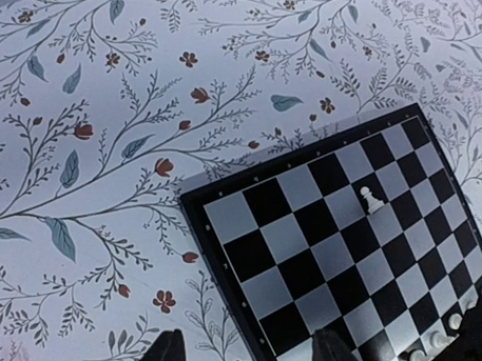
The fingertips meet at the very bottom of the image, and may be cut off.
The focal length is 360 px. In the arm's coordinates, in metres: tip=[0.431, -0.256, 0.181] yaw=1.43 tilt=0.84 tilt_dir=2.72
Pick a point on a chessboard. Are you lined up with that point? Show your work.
Chessboard: at (301, 259)
Going straight down, the gripper lands at: (181, 311)
Error right in the image ≈ 0.090 m
Error up in the image ≈ 0.041 m
Image right, in the arm's axes = (cos(yaw), sin(yaw)) = (cos(1.43), sin(1.43)) = (0.140, 0.990)
Image up, in the arm's axes = (-sin(yaw), cos(yaw)) = (-0.990, 0.140)
Move = error right × image right + error up × image up = 0.090 × (0.140, 0.990) + 0.041 × (-0.990, 0.140) = (-0.028, 0.095) m
Goal = tip + move = (0.431, -0.256) + (-0.028, 0.095) = (0.403, -0.161) m
Distance to move = √((-0.028)² + 0.095²) = 0.099 m
Lined up (within 0.02 m)? 0.099 ≥ 0.02, so no
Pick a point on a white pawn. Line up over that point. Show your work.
White pawn: at (373, 202)
Going straight down, the gripper lands at: (181, 311)
Error right in the image ≈ 0.161 m
Error up in the image ≈ 0.089 m
Image right, in the arm's axes = (cos(yaw), sin(yaw)) = (cos(1.43), sin(1.43)) = (0.140, 0.990)
Image up, in the arm's axes = (-sin(yaw), cos(yaw)) = (-0.990, 0.140)
Move = error right × image right + error up × image up = 0.161 × (0.140, 0.990) + 0.089 × (-0.990, 0.140) = (-0.066, 0.172) m
Goal = tip + move = (0.431, -0.256) + (-0.066, 0.172) = (0.365, -0.084) m
Distance to move = √((-0.066)² + 0.172²) = 0.184 m
Lined up already (within 0.02 m)? 0.184 ≥ 0.02, so no
